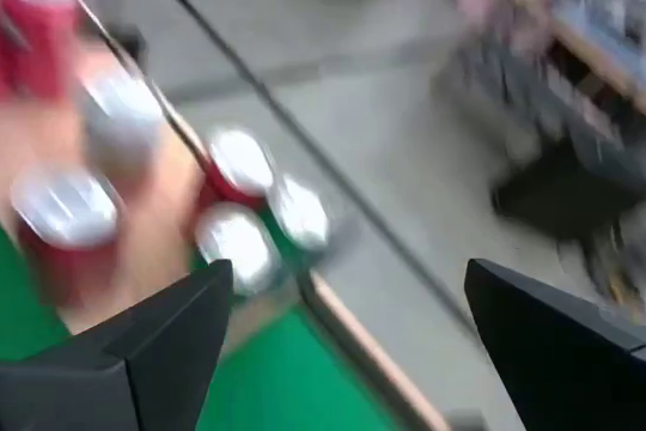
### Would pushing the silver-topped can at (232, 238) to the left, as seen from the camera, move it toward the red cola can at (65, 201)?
yes

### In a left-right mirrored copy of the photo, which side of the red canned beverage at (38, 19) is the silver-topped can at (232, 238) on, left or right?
left

